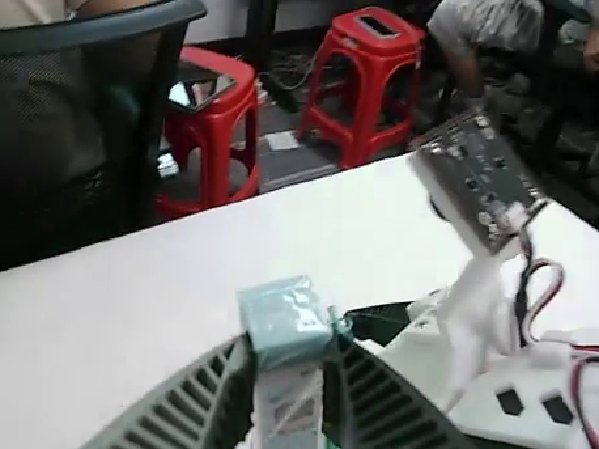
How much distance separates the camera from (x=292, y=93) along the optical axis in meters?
2.300

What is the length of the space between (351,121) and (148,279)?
1.606 metres

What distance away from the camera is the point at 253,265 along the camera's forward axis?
2.014 ft

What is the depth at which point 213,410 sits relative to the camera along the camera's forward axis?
0.103 m

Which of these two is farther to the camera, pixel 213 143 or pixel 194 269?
pixel 213 143

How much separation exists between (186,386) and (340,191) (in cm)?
63.4

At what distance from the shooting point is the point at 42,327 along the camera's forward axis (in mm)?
525

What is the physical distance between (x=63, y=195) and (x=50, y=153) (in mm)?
79

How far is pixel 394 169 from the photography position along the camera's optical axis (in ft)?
2.580

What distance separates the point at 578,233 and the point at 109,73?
606 mm

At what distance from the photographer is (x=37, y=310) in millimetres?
539

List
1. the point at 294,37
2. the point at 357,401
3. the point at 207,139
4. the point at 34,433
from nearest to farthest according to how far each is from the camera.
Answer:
1. the point at 357,401
2. the point at 34,433
3. the point at 207,139
4. the point at 294,37

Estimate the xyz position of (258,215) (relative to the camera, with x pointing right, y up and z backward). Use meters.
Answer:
(-0.048, 0.010, -0.680)

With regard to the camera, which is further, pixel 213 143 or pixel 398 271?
pixel 213 143

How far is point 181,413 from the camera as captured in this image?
0.101m

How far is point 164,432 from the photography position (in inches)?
3.80

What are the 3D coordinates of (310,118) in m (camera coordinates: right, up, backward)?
(0.039, 0.376, -2.108)
